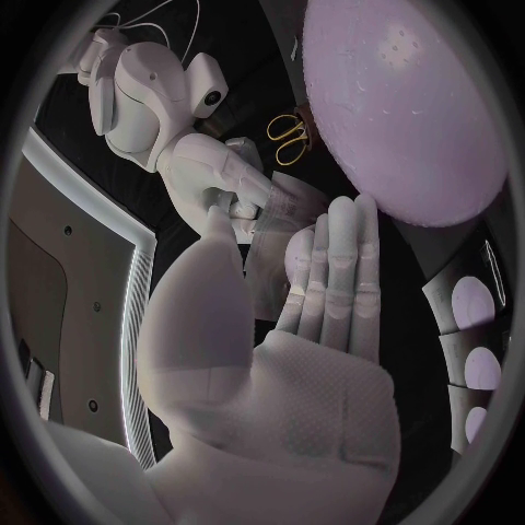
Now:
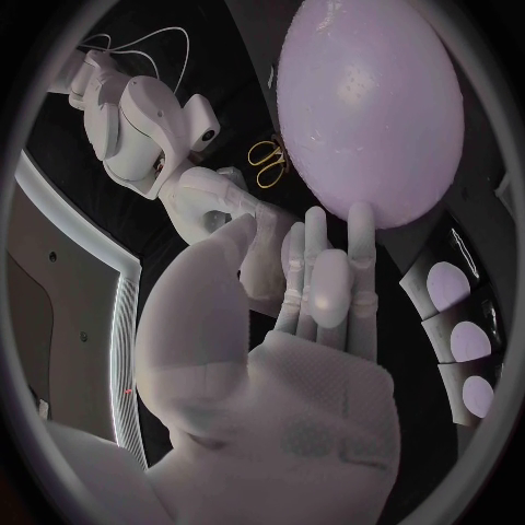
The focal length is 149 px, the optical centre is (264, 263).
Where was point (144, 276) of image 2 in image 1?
[159, 250]
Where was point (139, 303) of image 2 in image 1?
[153, 277]
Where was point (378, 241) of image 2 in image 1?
[405, 237]
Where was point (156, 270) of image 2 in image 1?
[171, 245]
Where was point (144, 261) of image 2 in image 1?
[160, 235]
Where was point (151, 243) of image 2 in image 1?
[167, 217]
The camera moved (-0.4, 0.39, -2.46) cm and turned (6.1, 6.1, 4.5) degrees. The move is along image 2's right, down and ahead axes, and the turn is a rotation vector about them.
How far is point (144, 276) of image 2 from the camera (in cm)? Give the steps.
Same point in image 1: (159, 250)
Lens distortion: too large to triangulate
Depth ≈ 124.7 cm
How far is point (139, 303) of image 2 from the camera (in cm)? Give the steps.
Same point in image 1: (153, 277)
Lens distortion: too large to triangulate
Depth ≈ 116.3 cm
